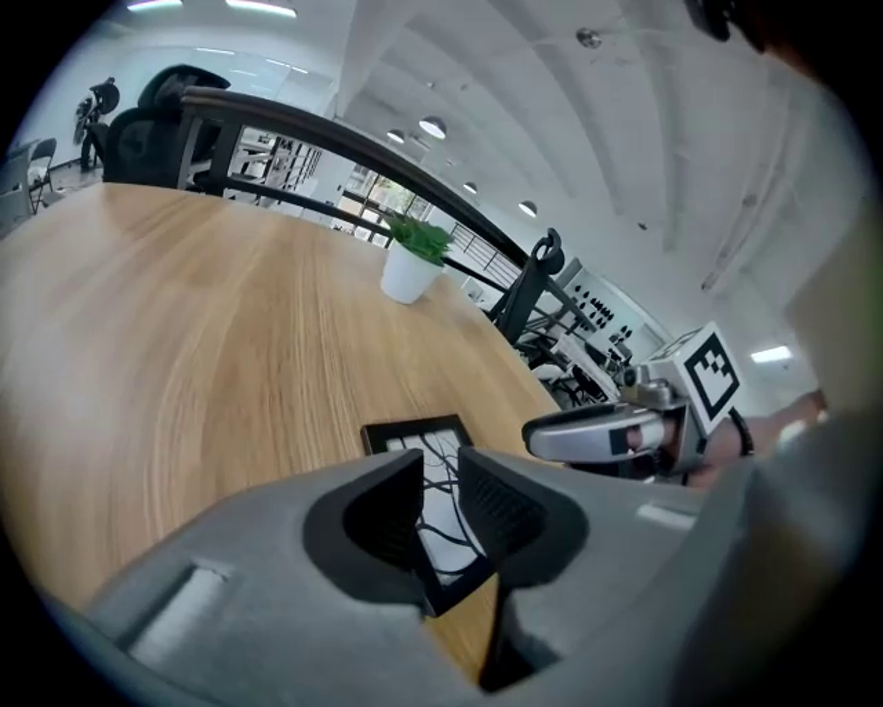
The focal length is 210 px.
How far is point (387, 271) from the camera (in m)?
0.36
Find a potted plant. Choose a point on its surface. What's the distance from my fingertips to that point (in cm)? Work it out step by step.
Where the fingertips would meet: pixel (453, 444), depth ≈ 11.0 cm
Potted plant: pixel (418, 249), depth ≈ 32.6 cm
Forward = object depth - fingertip depth = 32.6 - 11.0 = 21.6 cm
Right of the fingertips ≈ -4.2 cm
Down from the fingertips ≈ -21.8 cm
Straight-line distance = √(forward² + right² + down²) = √(21.6² + (-4.2)² + (-21.8)²) = 31.0 cm
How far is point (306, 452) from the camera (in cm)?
13.4
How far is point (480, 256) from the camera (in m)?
6.96
